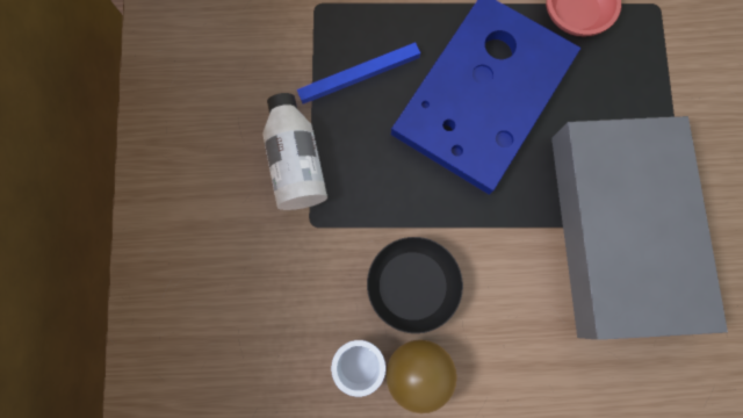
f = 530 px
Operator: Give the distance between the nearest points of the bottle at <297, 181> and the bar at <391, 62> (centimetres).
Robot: 1.0
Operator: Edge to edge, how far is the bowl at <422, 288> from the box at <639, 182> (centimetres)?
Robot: 11.7
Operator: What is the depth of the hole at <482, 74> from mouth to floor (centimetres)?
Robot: 0.4
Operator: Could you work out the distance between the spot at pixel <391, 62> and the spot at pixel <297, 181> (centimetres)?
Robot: 18.0
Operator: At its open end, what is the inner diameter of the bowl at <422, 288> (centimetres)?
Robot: 9.3
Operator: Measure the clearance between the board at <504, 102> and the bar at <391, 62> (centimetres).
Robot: 2.2
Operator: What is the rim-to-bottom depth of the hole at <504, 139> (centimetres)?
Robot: 0.6
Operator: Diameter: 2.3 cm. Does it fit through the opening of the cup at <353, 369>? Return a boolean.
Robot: True
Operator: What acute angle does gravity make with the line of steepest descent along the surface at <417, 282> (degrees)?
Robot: 90
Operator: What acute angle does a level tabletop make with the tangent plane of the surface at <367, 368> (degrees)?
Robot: 0
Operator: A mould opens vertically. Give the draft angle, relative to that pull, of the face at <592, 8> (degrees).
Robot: 90
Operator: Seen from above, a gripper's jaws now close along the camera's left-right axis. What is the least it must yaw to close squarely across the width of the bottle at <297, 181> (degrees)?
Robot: 14
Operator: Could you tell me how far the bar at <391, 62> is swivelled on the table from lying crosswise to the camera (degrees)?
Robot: 23
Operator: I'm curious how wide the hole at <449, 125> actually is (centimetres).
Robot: 1.4
